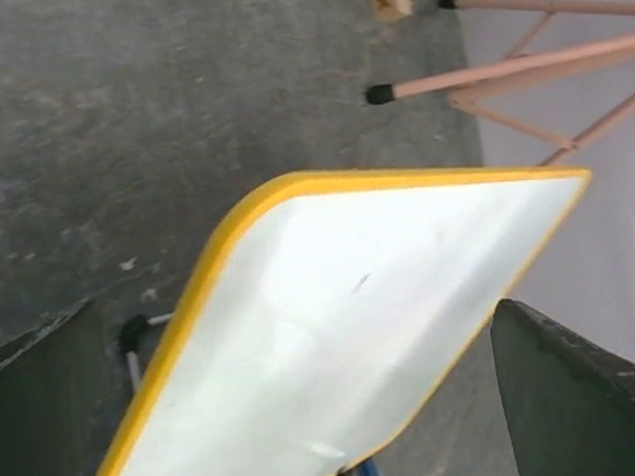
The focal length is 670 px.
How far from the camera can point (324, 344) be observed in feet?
1.000

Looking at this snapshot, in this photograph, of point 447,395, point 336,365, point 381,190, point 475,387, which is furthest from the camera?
point 475,387

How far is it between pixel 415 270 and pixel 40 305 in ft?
0.666

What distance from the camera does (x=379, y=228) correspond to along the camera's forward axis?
265 mm

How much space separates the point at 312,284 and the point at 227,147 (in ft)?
0.880

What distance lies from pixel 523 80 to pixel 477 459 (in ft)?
1.397

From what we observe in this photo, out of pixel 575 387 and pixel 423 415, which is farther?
pixel 423 415

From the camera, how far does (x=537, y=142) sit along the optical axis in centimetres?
87.8

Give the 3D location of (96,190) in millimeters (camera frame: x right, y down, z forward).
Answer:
(-134, -29, 401)

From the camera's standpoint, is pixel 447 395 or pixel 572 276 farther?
pixel 572 276

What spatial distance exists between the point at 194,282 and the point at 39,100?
0.235 metres

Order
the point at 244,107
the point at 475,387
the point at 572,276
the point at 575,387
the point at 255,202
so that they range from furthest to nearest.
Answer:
the point at 572,276, the point at 475,387, the point at 244,107, the point at 255,202, the point at 575,387

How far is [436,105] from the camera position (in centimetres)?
81.0

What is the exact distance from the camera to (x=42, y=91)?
381 mm

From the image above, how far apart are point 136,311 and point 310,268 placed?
205 millimetres

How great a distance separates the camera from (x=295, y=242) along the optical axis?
0.726ft

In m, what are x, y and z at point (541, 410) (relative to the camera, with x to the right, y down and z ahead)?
(0.039, 0.030, 0.117)

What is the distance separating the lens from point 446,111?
83.1 cm

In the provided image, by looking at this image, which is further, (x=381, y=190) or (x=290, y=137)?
(x=290, y=137)

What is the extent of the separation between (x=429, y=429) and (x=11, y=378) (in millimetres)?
628

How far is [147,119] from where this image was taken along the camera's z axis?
44.2cm

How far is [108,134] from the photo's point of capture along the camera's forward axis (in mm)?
414

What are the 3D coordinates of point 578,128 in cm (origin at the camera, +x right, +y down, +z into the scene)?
(33.1, -13.9, 85.0)
